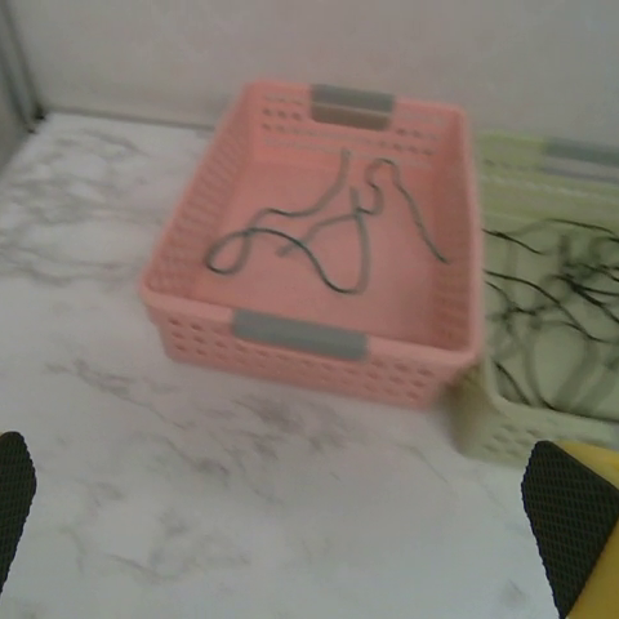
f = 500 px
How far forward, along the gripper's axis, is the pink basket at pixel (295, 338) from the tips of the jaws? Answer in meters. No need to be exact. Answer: Close to 0.18 m.
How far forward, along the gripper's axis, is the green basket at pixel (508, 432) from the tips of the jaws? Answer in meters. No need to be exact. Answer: Close to 0.15 m.
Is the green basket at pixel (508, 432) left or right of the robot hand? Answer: I'd say right.
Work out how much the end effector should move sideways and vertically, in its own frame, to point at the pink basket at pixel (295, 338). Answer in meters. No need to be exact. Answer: The in-plane displacement from the gripper axis to the pink basket at pixel (295, 338) amounts to 0.01 m to the right and 0.09 m down.
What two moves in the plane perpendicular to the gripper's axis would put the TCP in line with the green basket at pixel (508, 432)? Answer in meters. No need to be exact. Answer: Go 0.13 m to the right and 0.13 m down.
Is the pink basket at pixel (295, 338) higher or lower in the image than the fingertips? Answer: The pink basket at pixel (295, 338) is higher in the image.
